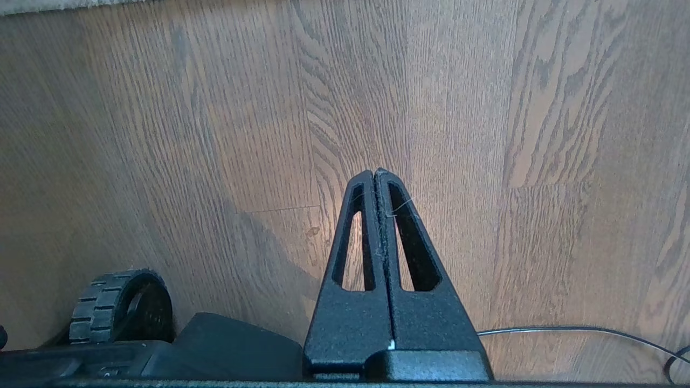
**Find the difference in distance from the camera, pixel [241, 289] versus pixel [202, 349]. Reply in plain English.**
Just about 90 mm.

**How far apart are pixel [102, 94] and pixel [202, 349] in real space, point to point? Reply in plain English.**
~345 mm

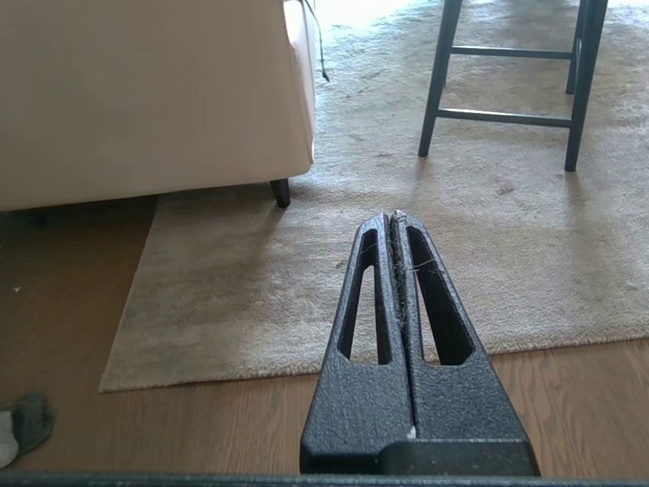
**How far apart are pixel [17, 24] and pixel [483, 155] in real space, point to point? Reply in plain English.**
~997 mm

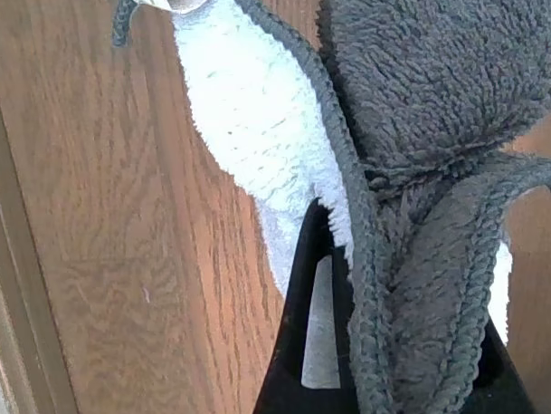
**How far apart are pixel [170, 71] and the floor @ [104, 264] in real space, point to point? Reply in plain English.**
~180 mm

